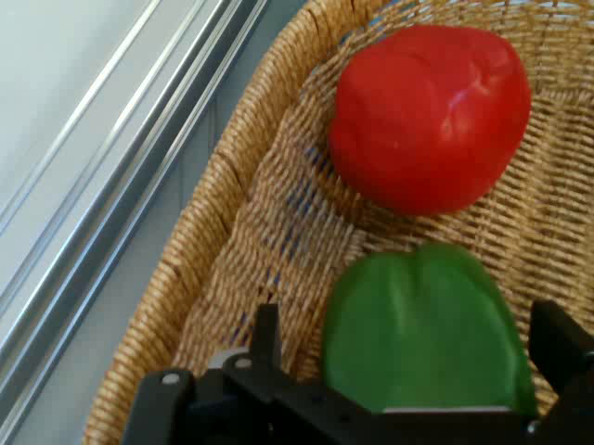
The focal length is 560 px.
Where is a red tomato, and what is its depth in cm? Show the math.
Pixel: (429, 115)
Opposite edges: (410, 214), (448, 26)
Apparent size = √((448 - 410)² + (214 - 26)²) = 192 px
Real size ≈ 7.4 cm
Depth = focal length · real size / apparent size = 560 · 7.4 / 192 = 21.6 cm
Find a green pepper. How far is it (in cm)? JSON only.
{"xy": [422, 335], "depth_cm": 16.9}
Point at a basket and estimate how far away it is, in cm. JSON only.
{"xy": [214, 269], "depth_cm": 20.5}
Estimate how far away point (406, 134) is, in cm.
20.1
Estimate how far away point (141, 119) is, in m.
0.35
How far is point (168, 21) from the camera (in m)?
0.39
